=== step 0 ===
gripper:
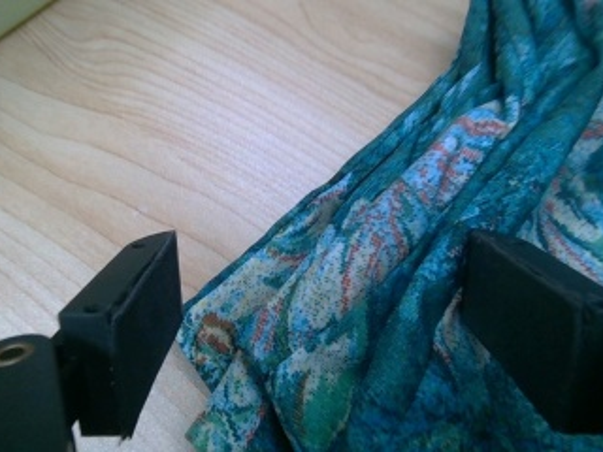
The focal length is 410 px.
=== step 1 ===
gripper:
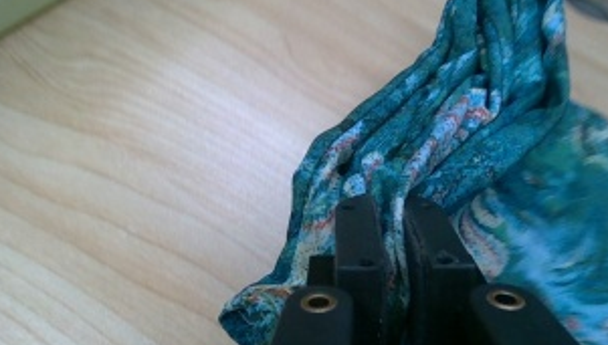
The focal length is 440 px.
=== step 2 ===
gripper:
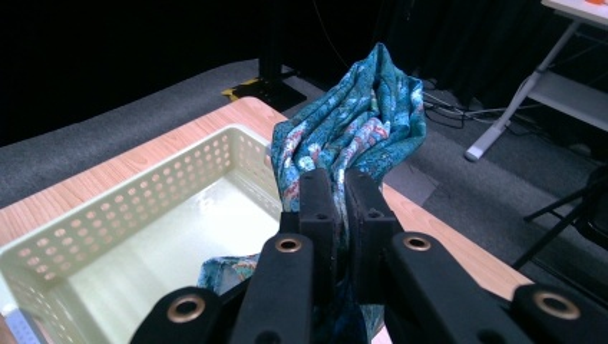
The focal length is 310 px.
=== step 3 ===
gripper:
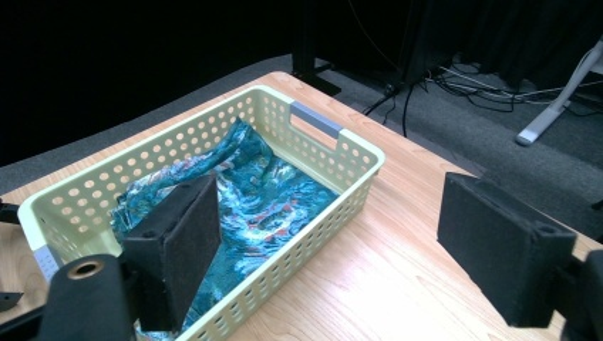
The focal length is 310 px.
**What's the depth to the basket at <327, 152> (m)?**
About 0.379 metres

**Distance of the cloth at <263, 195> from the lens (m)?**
About 0.377 metres

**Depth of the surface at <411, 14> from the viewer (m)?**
About 1.332 metres

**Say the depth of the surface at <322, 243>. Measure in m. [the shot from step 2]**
About 0.077 metres

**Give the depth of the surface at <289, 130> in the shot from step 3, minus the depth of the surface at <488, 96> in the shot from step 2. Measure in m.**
-1.491 metres

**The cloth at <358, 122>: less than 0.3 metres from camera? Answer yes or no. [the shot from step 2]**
Yes

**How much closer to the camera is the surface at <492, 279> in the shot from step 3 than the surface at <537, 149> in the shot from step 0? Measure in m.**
0.033 metres

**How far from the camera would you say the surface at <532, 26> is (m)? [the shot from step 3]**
About 1.612 metres

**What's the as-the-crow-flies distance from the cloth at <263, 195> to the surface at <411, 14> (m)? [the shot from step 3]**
About 1.298 metres

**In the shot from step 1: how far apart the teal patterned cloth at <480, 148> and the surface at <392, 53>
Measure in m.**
About 0.114 metres

